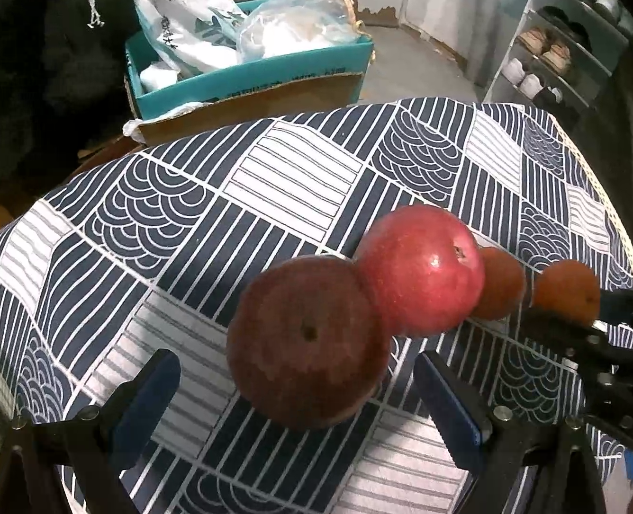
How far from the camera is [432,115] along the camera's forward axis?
8.92 inches

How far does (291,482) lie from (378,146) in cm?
22.7

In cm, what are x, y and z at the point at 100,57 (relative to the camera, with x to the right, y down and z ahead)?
(-32.2, -31.5, 27.1)

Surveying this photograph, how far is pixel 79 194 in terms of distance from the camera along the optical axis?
15.3 cm

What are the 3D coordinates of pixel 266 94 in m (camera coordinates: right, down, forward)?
(-0.064, -0.219, 0.343)

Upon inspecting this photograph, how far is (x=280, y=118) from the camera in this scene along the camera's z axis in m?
0.197

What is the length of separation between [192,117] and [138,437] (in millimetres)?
353

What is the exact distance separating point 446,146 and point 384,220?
137mm

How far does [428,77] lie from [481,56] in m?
0.332

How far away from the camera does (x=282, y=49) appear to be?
0.332m

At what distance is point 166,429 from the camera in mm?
113

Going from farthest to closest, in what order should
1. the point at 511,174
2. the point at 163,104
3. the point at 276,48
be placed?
the point at 276,48 → the point at 163,104 → the point at 511,174

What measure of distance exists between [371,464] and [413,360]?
65 mm

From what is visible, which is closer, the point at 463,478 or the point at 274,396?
the point at 274,396

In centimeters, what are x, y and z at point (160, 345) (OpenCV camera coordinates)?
(-8.3, 4.7, 13.3)

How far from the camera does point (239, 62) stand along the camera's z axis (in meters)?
0.330

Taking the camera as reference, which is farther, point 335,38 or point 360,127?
point 335,38

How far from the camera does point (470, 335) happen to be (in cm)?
16.8

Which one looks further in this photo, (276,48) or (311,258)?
(276,48)

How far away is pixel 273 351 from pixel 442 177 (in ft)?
0.638

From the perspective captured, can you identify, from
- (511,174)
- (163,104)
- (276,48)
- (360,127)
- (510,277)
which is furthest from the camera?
(276,48)

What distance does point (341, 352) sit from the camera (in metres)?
0.096

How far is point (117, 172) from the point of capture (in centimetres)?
16.5
